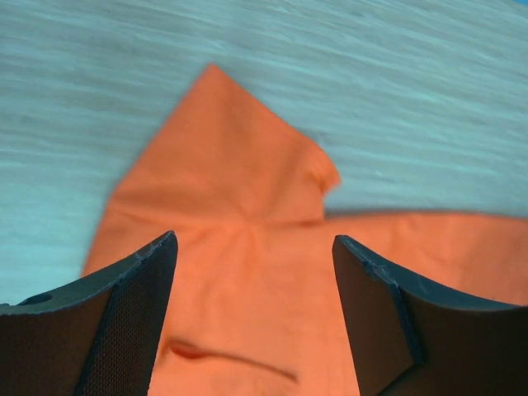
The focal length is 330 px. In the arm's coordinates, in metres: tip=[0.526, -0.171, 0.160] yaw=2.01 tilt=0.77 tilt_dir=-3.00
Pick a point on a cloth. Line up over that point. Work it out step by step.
Cloth: pixel (228, 176)
Spot straight below the gripper: (215, 198)
Offset right in the picture ~ 0.011 m
Offset up in the picture ~ 0.018 m
Picture right, in the arm's axes = (cos(yaw), sin(yaw)) = (cos(2.01), sin(2.01)) = (-0.425, 0.905)
Picture up, in the arm's axes = (-sin(yaw), cos(yaw)) = (-0.905, -0.425)
Move = offset right * picture right + offset up * picture up = 0.011 * (-0.425, 0.905) + 0.018 * (-0.905, -0.425) = (-0.021, 0.002) m
New position = tip + move = (0.526, -0.171) + (-0.021, 0.002) = (0.505, -0.169) m
Distance to move = sqrt((-0.021)**2 + 0.002**2) = 0.021 m
Lined up before moving (within 0.02 m)? 0.021 >= 0.02, so no
